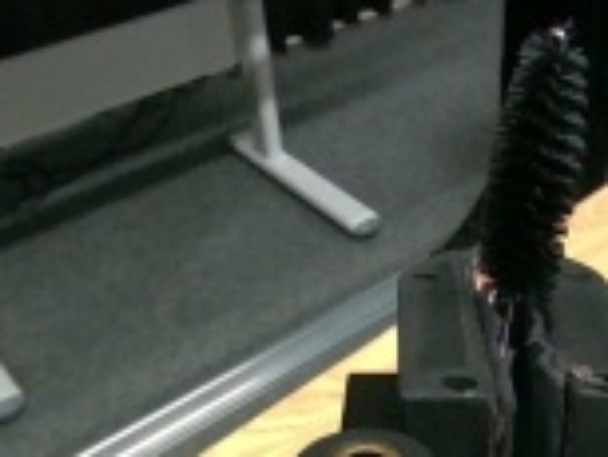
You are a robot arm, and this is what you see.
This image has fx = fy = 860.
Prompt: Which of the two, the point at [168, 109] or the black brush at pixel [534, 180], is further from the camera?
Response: The point at [168, 109].

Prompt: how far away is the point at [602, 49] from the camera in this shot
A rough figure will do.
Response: 1.5 m.

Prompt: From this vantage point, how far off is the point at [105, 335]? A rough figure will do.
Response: 1.6 m.

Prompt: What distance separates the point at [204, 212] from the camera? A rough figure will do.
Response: 1.8 m.

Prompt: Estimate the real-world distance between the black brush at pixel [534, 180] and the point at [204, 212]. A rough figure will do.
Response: 1.8 m.

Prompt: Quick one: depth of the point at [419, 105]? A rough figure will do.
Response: 2.2 m.

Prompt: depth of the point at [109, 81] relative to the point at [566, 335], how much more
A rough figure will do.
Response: 1.6 m.

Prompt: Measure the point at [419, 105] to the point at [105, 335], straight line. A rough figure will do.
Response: 1.0 m.

